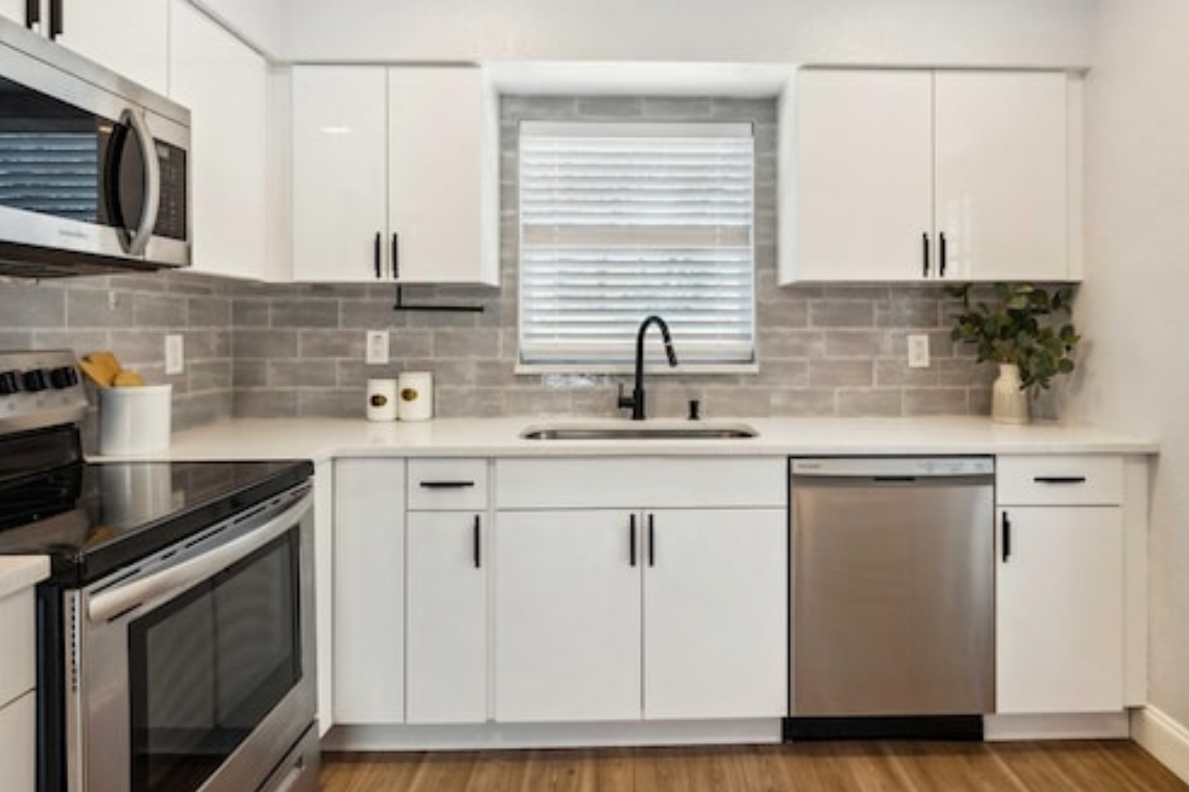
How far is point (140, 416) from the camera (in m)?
2.039
